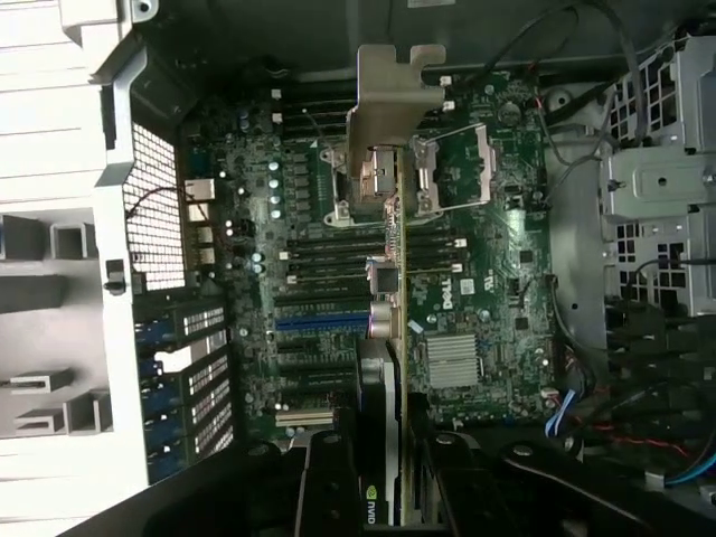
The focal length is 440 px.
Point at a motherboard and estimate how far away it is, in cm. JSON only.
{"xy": [465, 217], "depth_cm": 38.2}
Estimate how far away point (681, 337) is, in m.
0.303
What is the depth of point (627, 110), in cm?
36.1
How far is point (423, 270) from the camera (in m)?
0.381
